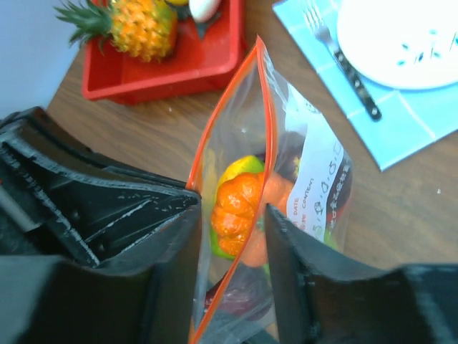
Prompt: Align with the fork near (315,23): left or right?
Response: right

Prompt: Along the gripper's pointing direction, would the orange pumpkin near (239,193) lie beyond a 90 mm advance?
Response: no

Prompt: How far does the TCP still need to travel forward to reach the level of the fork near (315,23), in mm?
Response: 368 mm

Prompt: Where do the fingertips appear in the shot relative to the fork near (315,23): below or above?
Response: below

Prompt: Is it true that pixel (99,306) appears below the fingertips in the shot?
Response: yes

